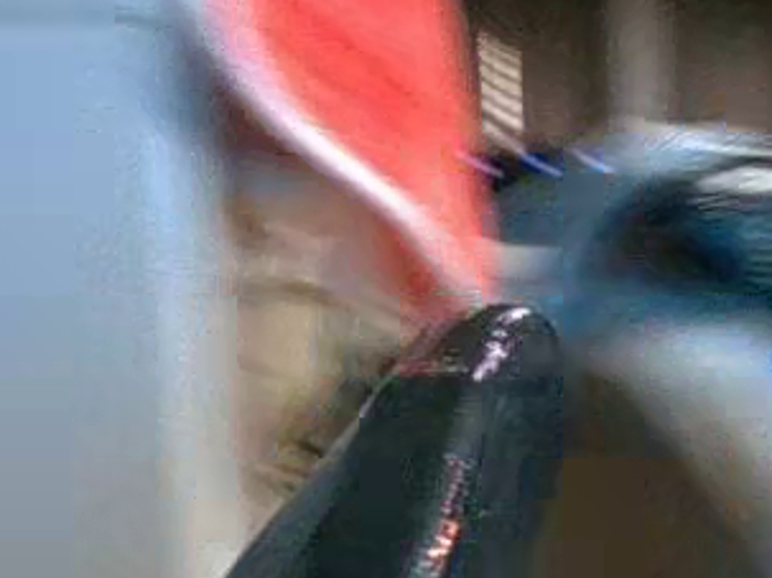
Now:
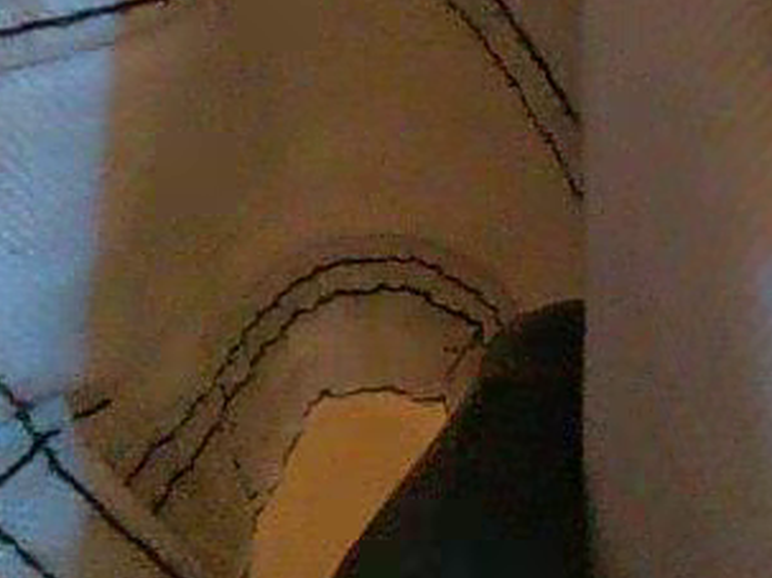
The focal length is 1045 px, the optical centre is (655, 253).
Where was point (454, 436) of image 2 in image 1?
on the gripper
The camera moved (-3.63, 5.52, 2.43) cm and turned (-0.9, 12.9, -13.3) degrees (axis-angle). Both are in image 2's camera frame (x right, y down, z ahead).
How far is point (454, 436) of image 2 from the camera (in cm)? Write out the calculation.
Match in image 1: it moves with the camera, so can't triangulate
Depth ≈ 6.7 cm
